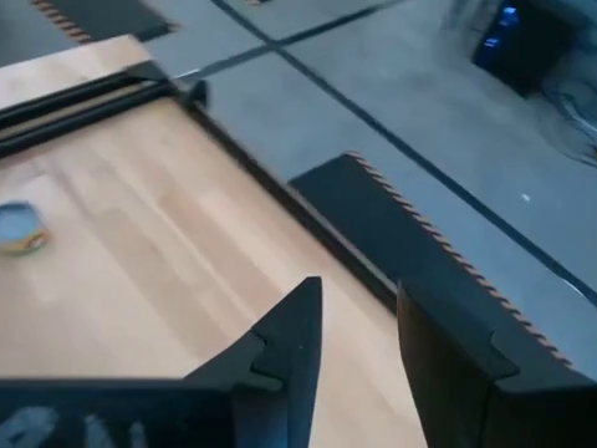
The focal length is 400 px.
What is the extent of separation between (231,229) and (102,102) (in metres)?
0.324

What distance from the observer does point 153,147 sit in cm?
67.8

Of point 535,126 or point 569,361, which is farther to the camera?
point 535,126

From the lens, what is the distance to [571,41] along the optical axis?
7.316 feet

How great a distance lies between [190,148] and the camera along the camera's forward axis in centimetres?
69.0

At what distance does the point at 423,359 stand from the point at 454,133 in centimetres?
233.4

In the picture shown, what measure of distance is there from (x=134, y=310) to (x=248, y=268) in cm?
15.5

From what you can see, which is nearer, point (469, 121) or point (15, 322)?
point (15, 322)

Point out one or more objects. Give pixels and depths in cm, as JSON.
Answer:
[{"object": "can", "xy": [15, 228], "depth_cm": 53.2}]

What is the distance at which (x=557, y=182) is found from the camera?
2.115m

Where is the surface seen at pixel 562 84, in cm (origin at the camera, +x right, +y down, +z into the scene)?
(183.6, -97.2, 263.7)

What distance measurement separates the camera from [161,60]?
2.115 metres

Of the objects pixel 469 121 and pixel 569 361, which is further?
pixel 469 121

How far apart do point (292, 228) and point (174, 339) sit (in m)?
0.232

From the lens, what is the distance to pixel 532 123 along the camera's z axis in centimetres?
237.2

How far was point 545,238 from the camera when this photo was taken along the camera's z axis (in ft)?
6.157

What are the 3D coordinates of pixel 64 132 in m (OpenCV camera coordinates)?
(-0.371, -0.146, 0.662)

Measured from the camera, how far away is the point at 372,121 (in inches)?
83.91
